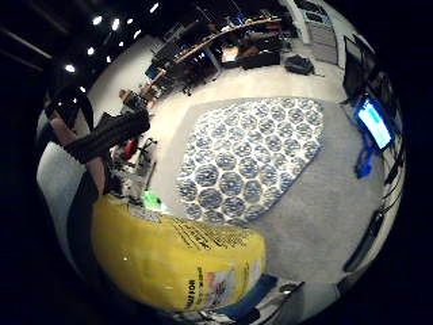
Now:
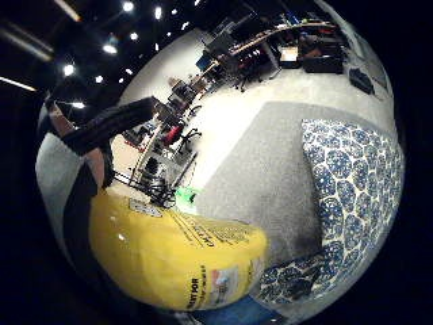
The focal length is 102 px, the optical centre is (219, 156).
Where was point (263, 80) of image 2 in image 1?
[207, 82]
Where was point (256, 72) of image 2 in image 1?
[201, 75]
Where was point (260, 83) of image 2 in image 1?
[205, 85]
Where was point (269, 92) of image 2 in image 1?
[212, 92]
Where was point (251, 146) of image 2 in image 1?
[179, 138]
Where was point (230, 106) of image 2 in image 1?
[180, 110]
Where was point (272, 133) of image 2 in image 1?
[190, 126]
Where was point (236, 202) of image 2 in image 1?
[173, 174]
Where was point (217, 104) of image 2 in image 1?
[168, 111]
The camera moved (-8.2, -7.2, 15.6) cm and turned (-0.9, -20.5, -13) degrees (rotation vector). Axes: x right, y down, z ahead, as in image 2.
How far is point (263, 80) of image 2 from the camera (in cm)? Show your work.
In image 1: (207, 82)
Lens distortion: too large to triangulate
Depth ~ 144.3 cm
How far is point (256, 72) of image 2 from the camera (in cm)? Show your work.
In image 1: (201, 75)
Lens distortion: too large to triangulate
Depth ~ 174.3 cm
